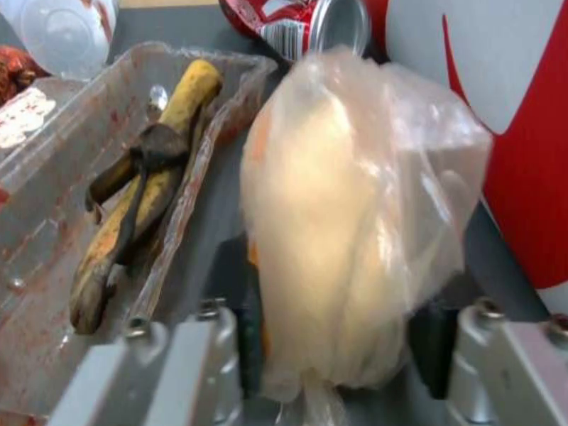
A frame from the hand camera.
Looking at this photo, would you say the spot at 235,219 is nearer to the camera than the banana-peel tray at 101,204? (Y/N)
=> N
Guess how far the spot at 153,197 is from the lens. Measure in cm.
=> around 14.1 cm
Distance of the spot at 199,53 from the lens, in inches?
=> around 9.2 in
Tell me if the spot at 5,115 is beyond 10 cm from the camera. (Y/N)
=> Y
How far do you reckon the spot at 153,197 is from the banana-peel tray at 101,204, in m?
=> around 0.022 m
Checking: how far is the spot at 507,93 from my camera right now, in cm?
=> around 12.0 cm
